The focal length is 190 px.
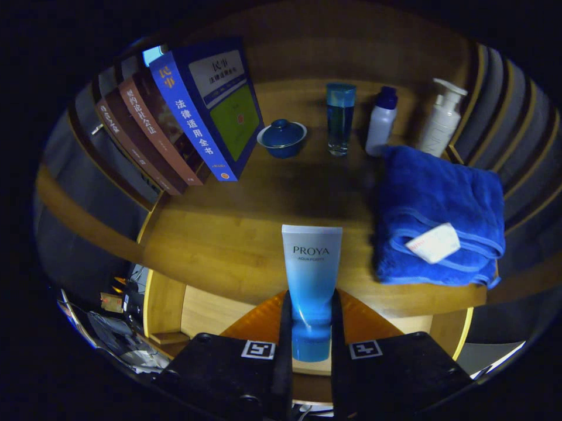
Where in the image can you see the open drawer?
(209, 313)

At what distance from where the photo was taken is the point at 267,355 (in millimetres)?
52

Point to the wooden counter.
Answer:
(228,233)

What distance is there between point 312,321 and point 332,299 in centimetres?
2.2

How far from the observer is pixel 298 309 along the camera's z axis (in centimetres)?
11.1

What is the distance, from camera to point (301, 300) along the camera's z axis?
111 mm

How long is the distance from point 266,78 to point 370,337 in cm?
38.4

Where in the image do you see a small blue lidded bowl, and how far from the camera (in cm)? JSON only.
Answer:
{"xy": [281, 137], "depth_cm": 24.6}

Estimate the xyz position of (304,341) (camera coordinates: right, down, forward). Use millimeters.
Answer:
(11, 100, 100)

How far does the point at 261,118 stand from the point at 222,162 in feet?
0.527

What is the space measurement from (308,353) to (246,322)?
58 millimetres

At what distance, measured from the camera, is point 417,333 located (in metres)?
0.049

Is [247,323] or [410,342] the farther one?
[247,323]

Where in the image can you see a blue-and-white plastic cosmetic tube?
[311, 274]

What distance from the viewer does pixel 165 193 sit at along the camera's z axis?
27.9cm

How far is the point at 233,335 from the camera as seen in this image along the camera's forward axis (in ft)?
0.234

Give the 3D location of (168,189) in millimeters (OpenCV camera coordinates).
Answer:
(-183, -39, 272)

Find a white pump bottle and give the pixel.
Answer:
(441, 120)

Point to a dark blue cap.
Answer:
(386, 98)

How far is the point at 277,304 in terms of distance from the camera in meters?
0.111

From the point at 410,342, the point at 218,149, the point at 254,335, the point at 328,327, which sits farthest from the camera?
the point at 218,149

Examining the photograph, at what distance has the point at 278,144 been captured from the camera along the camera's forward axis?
24.7cm

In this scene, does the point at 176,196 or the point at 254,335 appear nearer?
the point at 254,335
